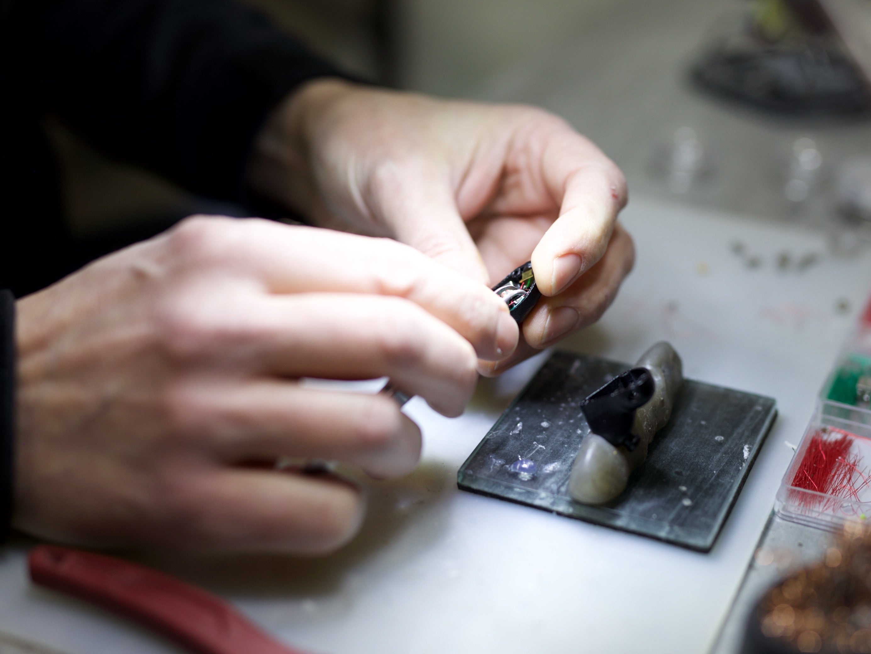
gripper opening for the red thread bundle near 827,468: 1.9cm.
